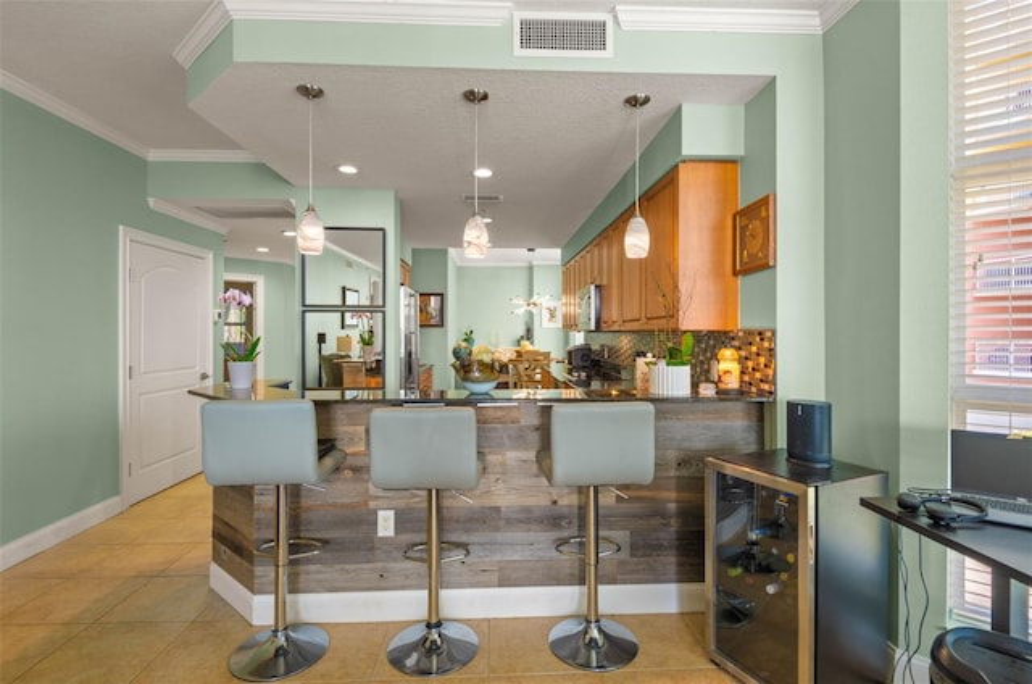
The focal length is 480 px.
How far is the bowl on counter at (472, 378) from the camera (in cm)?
244.3
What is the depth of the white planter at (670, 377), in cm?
241.4
